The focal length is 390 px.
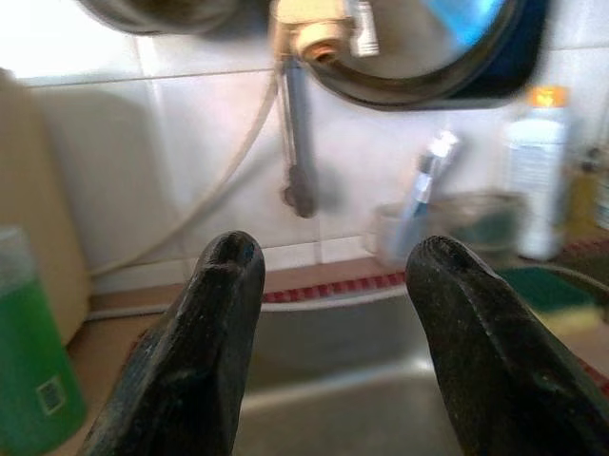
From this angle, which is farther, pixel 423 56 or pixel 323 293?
pixel 323 293

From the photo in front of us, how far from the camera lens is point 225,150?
48.7cm

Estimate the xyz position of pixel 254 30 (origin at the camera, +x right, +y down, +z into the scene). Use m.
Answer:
(-0.061, -0.229, 0.448)

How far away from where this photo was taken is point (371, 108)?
1.645 feet

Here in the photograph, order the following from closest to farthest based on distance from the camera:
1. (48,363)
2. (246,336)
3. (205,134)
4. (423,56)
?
(246,336), (48,363), (423,56), (205,134)

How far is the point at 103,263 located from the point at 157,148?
16.9cm

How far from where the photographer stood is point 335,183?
53.0 centimetres

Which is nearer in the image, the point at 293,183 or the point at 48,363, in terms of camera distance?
the point at 48,363

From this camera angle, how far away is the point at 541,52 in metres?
0.484

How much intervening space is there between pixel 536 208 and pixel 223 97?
0.425 metres

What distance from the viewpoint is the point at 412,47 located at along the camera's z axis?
42.1cm

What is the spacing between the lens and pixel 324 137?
1.658ft

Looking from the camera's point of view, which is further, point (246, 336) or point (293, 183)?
point (293, 183)

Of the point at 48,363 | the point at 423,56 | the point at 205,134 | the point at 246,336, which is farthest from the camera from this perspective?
the point at 205,134

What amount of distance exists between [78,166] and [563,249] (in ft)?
2.177

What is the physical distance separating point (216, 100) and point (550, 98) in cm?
41.4

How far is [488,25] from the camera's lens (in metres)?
0.415

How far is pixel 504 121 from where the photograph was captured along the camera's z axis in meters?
0.548

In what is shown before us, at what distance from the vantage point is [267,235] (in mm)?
536

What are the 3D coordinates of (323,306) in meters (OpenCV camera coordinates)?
(0.020, 0.099, 0.477)

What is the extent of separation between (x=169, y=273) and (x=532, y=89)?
1.779ft

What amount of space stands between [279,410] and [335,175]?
1.054ft

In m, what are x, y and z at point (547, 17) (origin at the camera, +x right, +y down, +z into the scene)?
(0.297, -0.258, 0.472)
